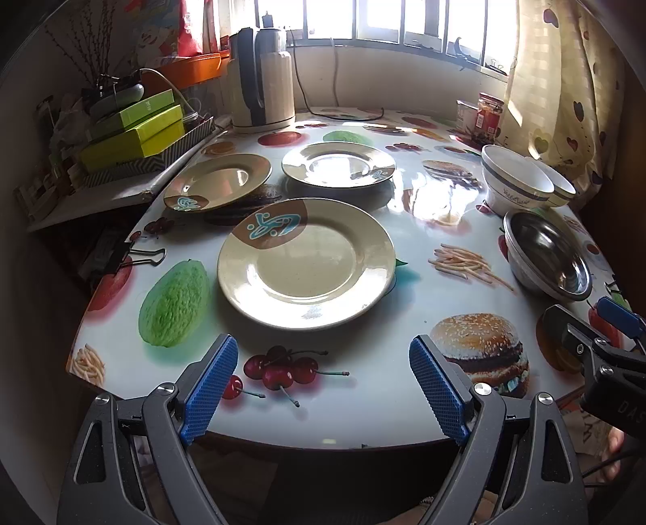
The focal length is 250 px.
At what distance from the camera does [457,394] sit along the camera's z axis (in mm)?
67

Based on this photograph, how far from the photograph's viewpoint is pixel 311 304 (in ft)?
0.59

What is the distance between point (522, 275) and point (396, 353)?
146mm

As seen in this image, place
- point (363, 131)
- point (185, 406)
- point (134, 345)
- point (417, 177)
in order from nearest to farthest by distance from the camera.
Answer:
point (185, 406) < point (134, 345) < point (417, 177) < point (363, 131)

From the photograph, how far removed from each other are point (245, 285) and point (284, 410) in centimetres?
9.9

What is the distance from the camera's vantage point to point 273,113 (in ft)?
1.41

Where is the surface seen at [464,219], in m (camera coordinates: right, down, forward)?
(0.168, -0.060, 0.252)

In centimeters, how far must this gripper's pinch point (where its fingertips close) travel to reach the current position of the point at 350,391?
4.6

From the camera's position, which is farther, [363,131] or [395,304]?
[363,131]

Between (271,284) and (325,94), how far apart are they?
2.223 feet

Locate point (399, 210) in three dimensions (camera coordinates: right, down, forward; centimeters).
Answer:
(8.7, -6.7, 25.9)

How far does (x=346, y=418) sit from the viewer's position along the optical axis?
5.14 inches

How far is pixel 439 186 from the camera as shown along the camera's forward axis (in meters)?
0.30

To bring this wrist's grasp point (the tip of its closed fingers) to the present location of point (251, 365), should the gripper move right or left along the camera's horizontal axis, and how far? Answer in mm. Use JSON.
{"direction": "left", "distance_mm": 46}

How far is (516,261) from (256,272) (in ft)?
0.76

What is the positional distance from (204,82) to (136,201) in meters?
0.41

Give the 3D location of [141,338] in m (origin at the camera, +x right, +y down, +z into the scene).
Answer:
(-0.151, 0.056, 0.163)

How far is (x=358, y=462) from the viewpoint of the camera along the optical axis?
0.383 ft

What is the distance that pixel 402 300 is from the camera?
18.5 cm

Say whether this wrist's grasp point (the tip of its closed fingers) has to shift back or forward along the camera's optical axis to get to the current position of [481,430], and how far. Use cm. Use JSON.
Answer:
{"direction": "back", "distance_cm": 8.2}

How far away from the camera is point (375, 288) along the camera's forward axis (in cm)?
17.8

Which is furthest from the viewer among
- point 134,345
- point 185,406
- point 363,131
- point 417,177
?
point 363,131

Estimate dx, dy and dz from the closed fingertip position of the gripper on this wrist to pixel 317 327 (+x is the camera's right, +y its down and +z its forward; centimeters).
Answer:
(-0.2, 0.1, 2.6)

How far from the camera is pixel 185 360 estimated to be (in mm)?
154

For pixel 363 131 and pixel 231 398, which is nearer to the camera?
pixel 231 398

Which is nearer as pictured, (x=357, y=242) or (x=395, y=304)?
(x=395, y=304)

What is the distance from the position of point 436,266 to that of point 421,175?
0.18 metres
